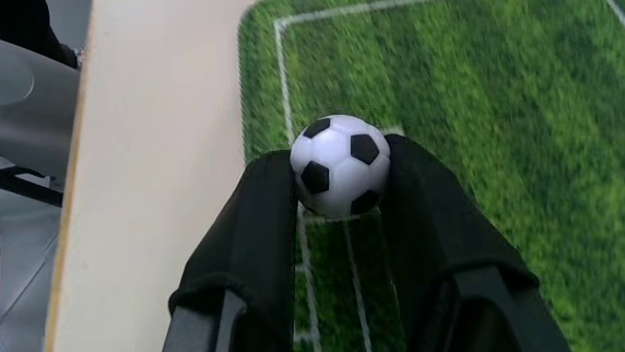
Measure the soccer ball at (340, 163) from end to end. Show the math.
Physical size ≈ 2.0 cm
Endpoints: (340, 115), (340, 215)
Size in pixels = 215 − 115 = 100 px
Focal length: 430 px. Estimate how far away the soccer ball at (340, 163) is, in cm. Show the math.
Distance = focal length × physical size / size in pixels = 430 × 2.0 / 100 = 8.6 cm
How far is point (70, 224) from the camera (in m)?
0.110
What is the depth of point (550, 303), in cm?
8.7
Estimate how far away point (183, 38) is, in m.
0.140
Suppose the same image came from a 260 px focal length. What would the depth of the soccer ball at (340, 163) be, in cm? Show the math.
Distance = focal length × physical size / size in pixels = 260 × 2.0 / 100 = 5.2 cm
